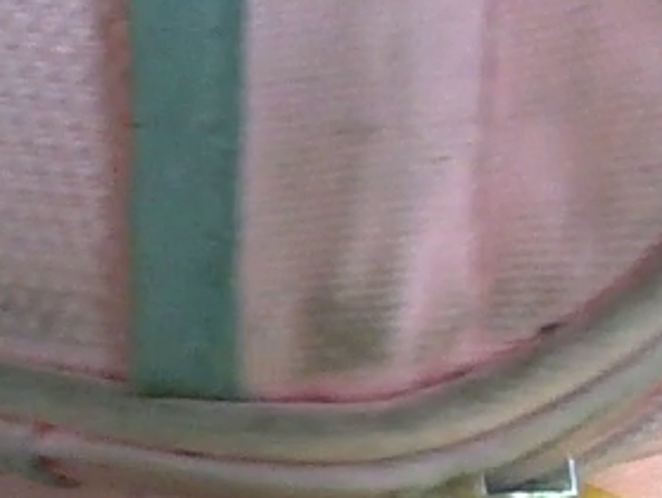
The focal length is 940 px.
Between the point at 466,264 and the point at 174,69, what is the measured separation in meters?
0.027

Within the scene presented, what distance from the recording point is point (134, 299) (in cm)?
7.6

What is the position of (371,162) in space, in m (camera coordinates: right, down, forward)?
(0.003, -0.007, 0.073)

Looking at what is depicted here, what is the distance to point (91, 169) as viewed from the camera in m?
0.074

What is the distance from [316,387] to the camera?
2.99 inches

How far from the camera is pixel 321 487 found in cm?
7.6

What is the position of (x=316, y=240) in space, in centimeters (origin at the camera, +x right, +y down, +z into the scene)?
(-0.1, -0.1, 7.4)

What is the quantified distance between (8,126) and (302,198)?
0.022 metres

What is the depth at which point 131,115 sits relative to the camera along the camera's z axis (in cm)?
7.3

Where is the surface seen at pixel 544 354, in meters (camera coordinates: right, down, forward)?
(0.017, 0.008, 0.072)

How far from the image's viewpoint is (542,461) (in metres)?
0.077

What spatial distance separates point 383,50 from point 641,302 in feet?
0.092

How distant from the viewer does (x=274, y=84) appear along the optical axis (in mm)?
73

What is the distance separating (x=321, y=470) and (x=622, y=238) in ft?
0.098

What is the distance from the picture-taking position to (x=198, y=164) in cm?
7.4

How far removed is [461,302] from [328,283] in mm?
11

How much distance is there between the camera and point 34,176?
7.4 centimetres
